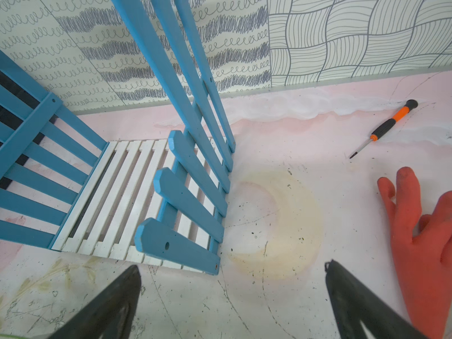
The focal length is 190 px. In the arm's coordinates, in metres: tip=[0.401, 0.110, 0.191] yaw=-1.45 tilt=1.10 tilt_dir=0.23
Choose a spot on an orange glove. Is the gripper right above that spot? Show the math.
Orange glove: at (430, 256)
Going straight down, the gripper lands at: (260, 298)
Gap right in the image ≈ 0.177 m
Gap up in the image ≈ 0.032 m
Image right, in the arm's axes = (cos(yaw), sin(yaw)) = (cos(-1.45), sin(-1.45)) = (0.121, -0.993)
Image up, in the arm's axes = (-sin(yaw), cos(yaw)) = (0.993, 0.121)
Move = gap right * image right + gap up * image up = 0.177 * (0.121, -0.993) + 0.032 * (0.993, 0.121) = (0.053, -0.172) m
Goal = tip + move = (0.401, 0.110) + (0.053, -0.172) = (0.454, -0.062) m
Length of the move = sqrt(0.053^2 + (-0.172)^2) = 0.180 m
Lined up (within 0.02 m)? 0.180 >= 0.02, so no
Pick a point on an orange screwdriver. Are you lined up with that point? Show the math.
Orange screwdriver: at (411, 105)
Going straight down, the gripper lands at: (260, 298)
Gap right in the image ≈ 0.262 m
Gap up in the image ≈ 0.239 m
Image right, in the arm's axes = (cos(yaw), sin(yaw)) = (cos(-1.45), sin(-1.45)) = (0.121, -0.993)
Image up, in the arm's axes = (-sin(yaw), cos(yaw)) = (0.993, 0.121)
Move = gap right * image right + gap up * image up = 0.262 * (0.121, -0.993) + 0.239 * (0.993, 0.121) = (0.269, -0.231) m
Goal = tip + move = (0.401, 0.110) + (0.269, -0.231) = (0.670, -0.121) m
Length of the move = sqrt(0.269^2 + (-0.231)^2) = 0.355 m
Lined up (within 0.02 m)? 0.355 >= 0.02, so no
